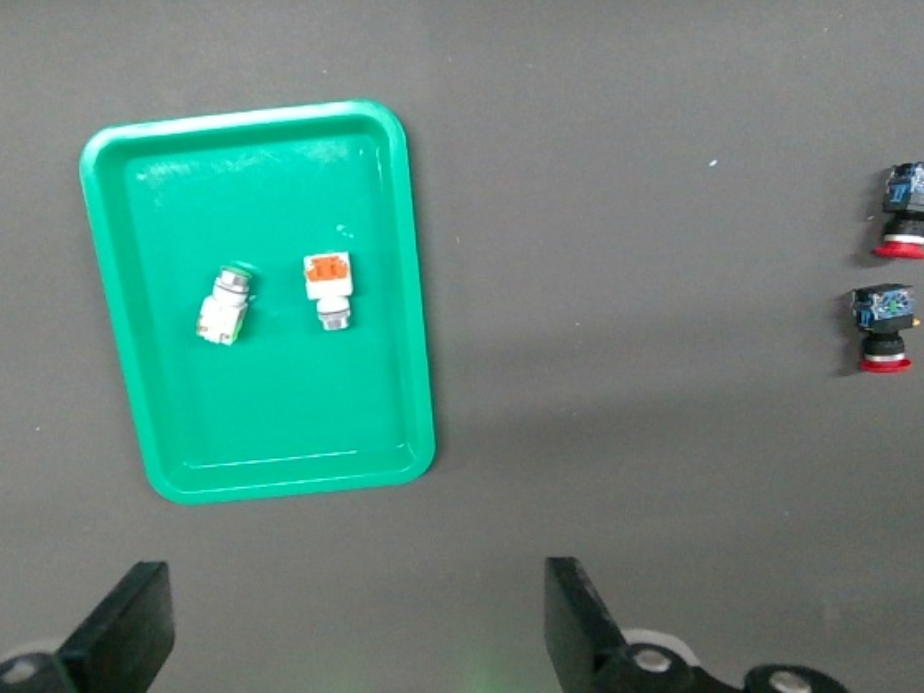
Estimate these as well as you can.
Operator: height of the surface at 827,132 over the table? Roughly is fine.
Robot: 0.00 m
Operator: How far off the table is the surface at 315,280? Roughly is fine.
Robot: 0.03 m
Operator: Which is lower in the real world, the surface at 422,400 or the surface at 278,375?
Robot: the surface at 278,375
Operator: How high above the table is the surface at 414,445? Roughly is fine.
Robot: 0.02 m
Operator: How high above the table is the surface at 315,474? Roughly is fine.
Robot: 0.02 m
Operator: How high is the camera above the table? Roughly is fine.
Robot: 0.56 m
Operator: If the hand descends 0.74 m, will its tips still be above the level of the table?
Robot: no
